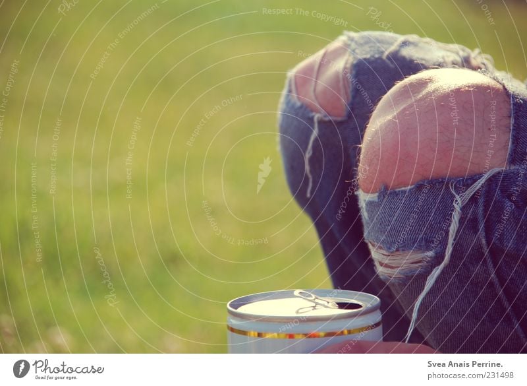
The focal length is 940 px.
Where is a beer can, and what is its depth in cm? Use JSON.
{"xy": [301, 321], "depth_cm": 39.3}
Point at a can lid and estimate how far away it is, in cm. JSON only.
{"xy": [304, 304], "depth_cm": 42.2}
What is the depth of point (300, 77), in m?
0.550
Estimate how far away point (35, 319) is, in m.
0.624
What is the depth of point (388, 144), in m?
0.416
